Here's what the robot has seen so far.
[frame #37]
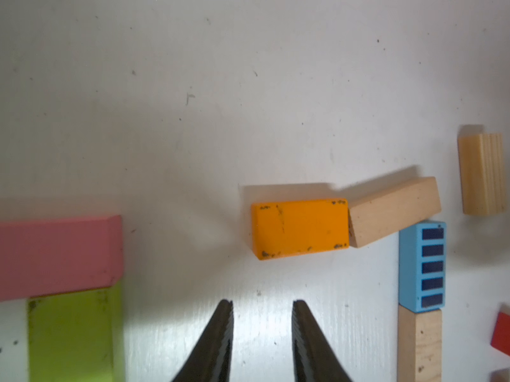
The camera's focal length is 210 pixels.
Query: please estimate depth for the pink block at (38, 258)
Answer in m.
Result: approximately 0.091 m
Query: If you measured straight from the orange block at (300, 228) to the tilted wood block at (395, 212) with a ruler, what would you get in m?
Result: approximately 0.069 m
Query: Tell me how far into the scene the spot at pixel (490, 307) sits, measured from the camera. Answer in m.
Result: approximately 0.177 m
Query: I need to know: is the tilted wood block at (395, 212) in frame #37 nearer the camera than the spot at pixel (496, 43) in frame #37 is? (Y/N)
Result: Y
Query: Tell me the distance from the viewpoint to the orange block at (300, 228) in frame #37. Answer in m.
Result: approximately 0.119 m
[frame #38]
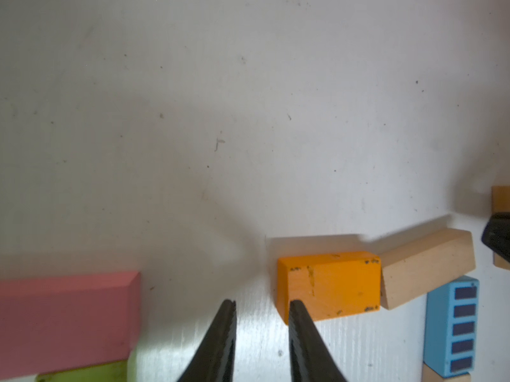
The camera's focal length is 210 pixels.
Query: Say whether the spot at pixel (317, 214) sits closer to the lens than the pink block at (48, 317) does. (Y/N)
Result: N
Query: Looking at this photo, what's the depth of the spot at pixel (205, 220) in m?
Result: approximately 0.108 m
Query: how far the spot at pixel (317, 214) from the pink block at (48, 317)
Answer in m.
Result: approximately 0.123 m
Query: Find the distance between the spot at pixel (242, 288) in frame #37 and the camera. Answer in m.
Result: approximately 0.126 m
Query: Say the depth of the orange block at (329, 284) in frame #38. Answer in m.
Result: approximately 0.109 m
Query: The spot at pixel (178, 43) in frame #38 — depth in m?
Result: approximately 0.104 m
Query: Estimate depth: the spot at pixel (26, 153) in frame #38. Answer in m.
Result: approximately 0.091 m
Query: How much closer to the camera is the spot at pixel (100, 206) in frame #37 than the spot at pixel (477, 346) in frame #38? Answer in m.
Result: 0.048 m
